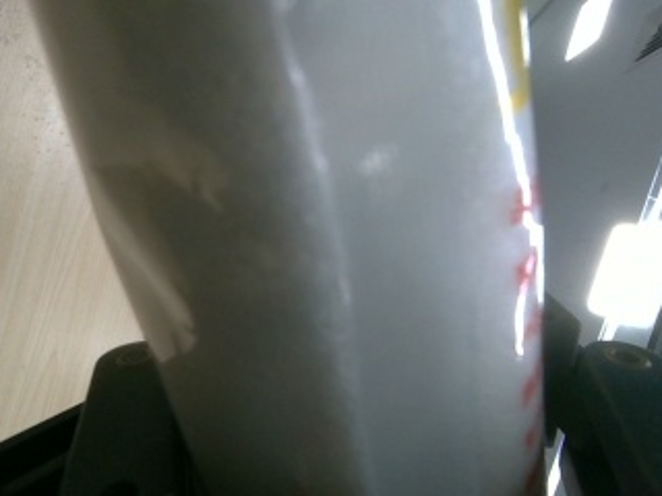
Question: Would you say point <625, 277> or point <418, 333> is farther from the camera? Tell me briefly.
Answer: The farther one is point <625, 277>.

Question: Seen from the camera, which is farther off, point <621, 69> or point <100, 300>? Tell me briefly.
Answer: Point <621, 69> is more distant.

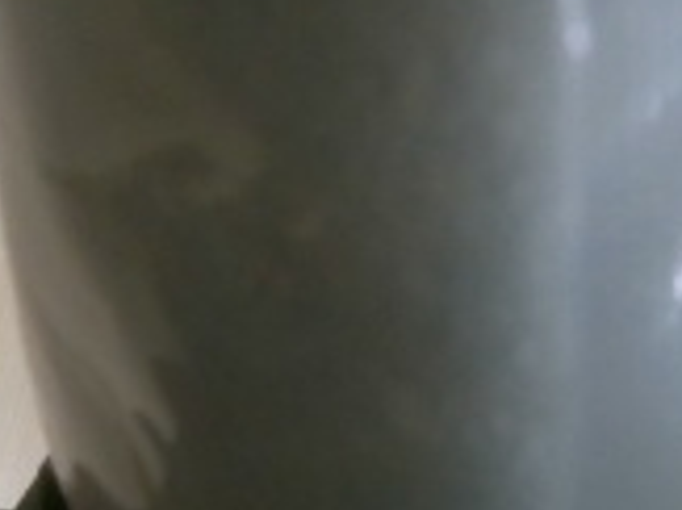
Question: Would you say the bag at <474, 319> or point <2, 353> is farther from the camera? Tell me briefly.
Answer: The farther one is point <2, 353>.

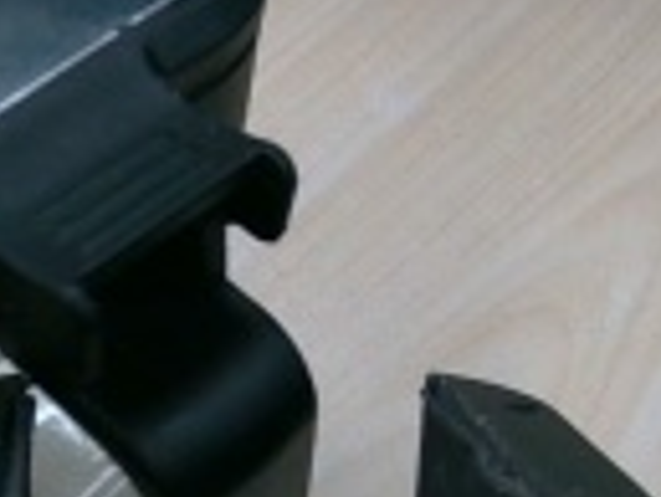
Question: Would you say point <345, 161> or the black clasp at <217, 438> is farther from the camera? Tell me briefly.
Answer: The farther one is point <345, 161>.

